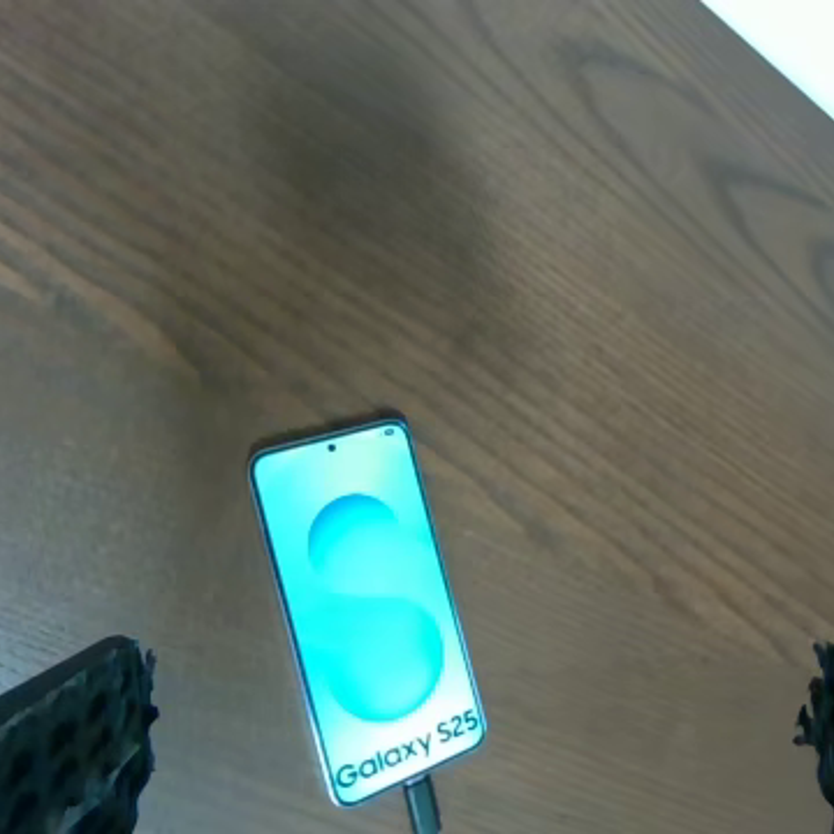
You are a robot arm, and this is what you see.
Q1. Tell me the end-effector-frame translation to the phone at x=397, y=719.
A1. Left: 3.3cm, down: 17.5cm, forward: 15.2cm

